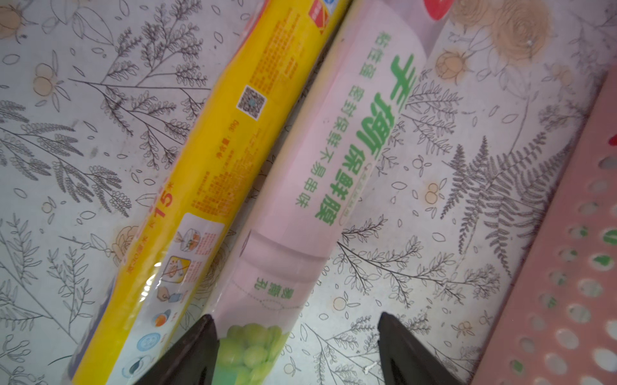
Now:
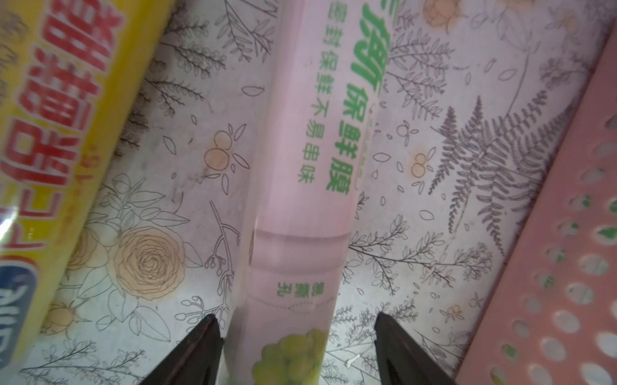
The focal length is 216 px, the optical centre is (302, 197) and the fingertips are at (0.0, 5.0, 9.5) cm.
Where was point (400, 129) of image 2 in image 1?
[416, 162]
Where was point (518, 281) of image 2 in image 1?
[524, 301]
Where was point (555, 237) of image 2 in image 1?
[557, 262]
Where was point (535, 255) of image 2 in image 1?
[539, 277]
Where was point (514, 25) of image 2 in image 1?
[515, 78]
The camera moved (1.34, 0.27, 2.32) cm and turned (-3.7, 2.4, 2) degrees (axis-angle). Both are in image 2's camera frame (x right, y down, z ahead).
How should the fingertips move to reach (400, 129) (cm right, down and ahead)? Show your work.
Same point in image 1: (416, 162)
Lens distortion: small, but non-square pixels can throw off triangulation
Depth by eye ≈ 12.7 cm
Right of the camera ≈ 5.8 cm
Down from the camera ≈ -3.8 cm
Offset = (right, down, depth) - fingertips = (5.8, -3.8, 12.7) - (0.0, 5.0, 9.5) = (5.8, -8.8, 3.2) cm
Between the fingers? no
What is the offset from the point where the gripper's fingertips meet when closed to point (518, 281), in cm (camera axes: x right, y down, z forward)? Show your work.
Same point in image 1: (524, 301)
Lens distortion: small
With the camera's turn undone = (524, 301) rotated by (3.7, -2.4, -2) degrees = (504, 274)
Disparity in x = 504 - 518 = -14 px
Pixels from centre = 504 - 302 = 202 px
Depth = (focal length · move right - pixels from centre · move ahead) / disparity = (216 · 1.34 - 202 · 2.32) / (-14) = (289.44 - 468.64) / (-14) = -179.2 / (-14) = 12.8 cm
Right of the camera ≈ 12.9 cm
Down from the camera ≈ 4.7 cm
Offset = (right, down, depth) - fingertips = (12.9, 4.7, 12.8) - (0.0, 5.0, 9.5) = (12.9, -0.3, 3.3) cm
Between the fingers? no
